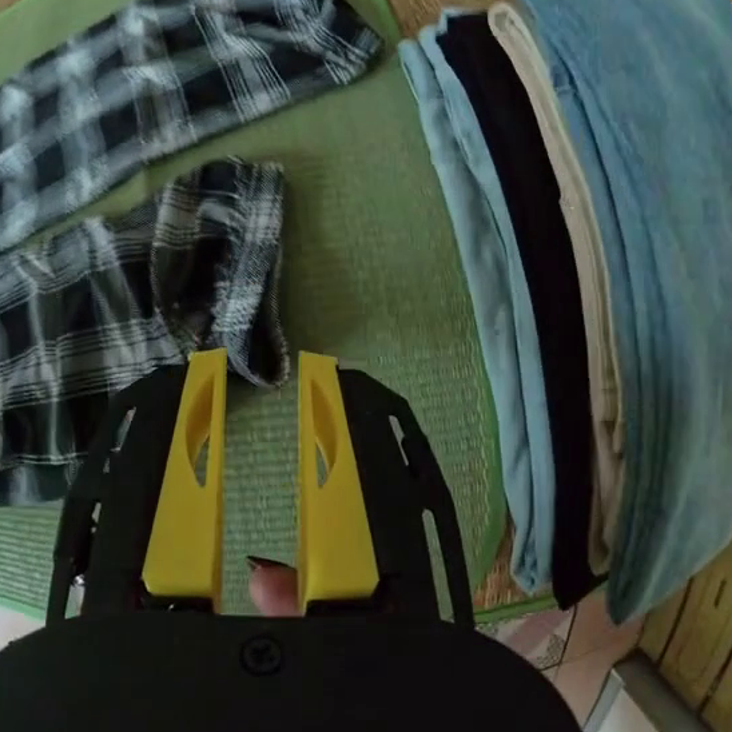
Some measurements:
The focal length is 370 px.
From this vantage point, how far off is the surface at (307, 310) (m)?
0.239
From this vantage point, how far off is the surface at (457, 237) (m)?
0.245
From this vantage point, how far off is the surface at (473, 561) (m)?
0.245
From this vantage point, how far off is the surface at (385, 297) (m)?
0.245
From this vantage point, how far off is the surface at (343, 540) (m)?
0.069
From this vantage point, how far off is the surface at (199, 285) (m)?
0.215
